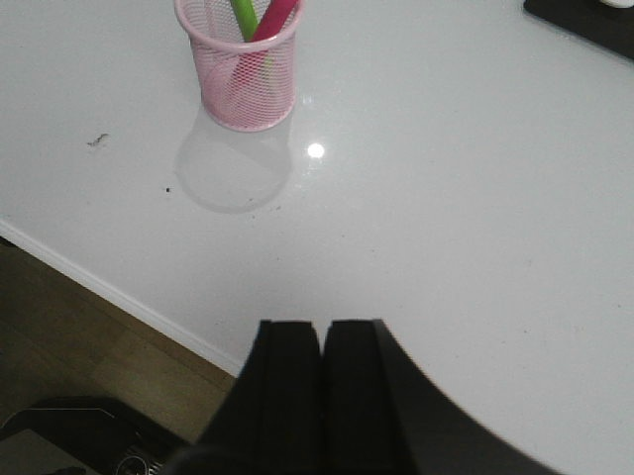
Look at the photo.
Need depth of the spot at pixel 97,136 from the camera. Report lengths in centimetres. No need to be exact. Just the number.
40
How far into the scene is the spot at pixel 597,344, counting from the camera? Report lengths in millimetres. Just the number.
354
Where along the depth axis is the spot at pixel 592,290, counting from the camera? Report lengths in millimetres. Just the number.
372
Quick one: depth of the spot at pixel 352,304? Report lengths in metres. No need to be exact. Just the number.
0.36
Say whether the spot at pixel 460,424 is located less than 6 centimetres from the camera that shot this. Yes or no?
No.
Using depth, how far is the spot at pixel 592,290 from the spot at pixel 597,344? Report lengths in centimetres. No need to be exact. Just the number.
4
